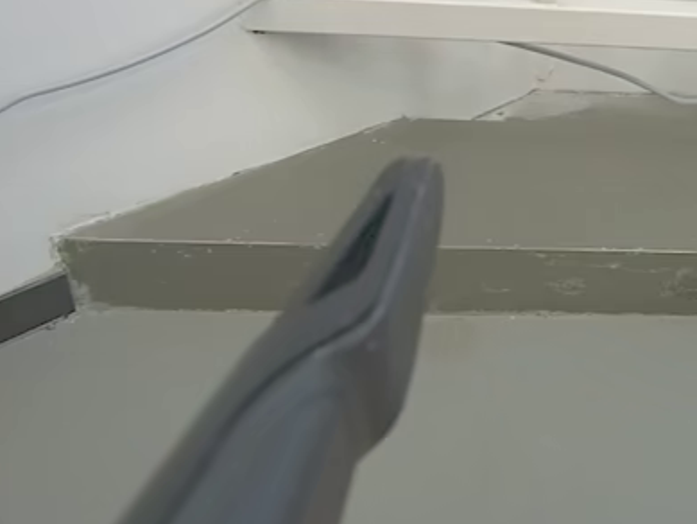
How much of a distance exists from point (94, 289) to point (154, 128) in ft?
0.53

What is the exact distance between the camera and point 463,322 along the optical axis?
84.7 centimetres

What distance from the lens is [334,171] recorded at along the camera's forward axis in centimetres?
94.3

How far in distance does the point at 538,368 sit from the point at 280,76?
388 millimetres

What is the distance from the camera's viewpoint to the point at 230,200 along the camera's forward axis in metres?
0.91

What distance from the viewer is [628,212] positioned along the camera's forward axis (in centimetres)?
84.6

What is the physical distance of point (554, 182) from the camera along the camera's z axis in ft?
2.95

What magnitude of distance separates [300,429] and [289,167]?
88.3 cm

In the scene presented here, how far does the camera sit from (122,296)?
35.60 inches

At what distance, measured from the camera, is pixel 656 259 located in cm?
79.2

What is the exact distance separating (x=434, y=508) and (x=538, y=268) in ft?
0.79

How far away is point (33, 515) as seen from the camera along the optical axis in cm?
73.8

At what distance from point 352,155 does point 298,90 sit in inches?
3.52

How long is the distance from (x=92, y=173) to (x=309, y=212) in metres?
0.19

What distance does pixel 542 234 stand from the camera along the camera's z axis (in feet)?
2.71

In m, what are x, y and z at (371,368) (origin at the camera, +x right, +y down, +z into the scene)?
(0.002, 0.010, 0.087)

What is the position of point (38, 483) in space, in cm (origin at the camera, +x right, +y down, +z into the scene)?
(-22.4, 16.2, 76.1)

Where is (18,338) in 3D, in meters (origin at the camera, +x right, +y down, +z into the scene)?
(-0.285, 0.063, 0.893)
